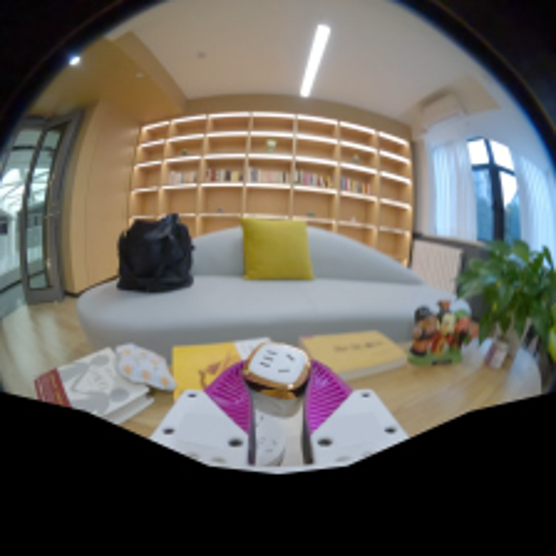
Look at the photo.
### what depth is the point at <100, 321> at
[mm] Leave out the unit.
545

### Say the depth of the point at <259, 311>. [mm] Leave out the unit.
764

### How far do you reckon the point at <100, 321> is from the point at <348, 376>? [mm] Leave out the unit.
769

